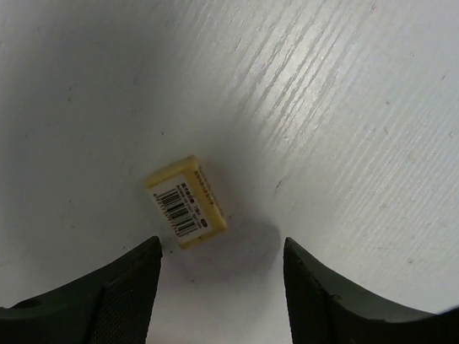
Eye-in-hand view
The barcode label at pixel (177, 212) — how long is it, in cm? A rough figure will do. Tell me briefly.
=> The longest measurement of the barcode label at pixel (177, 212) is around 3 centimetres.
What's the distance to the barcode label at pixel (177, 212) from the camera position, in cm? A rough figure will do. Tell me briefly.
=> The estimated depth of the barcode label at pixel (177, 212) from the camera is 13 centimetres.
